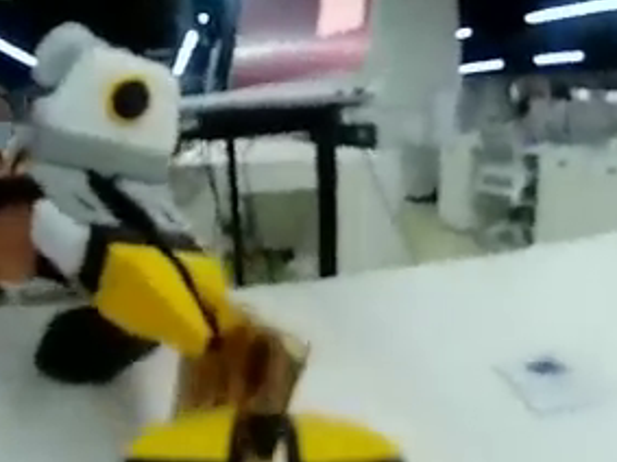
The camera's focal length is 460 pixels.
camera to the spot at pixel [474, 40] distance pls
roughly 4613 mm
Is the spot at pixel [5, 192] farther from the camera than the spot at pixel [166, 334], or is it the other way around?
the spot at pixel [5, 192]
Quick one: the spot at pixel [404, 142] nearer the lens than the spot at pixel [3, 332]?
no
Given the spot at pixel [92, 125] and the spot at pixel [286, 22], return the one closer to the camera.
the spot at pixel [92, 125]
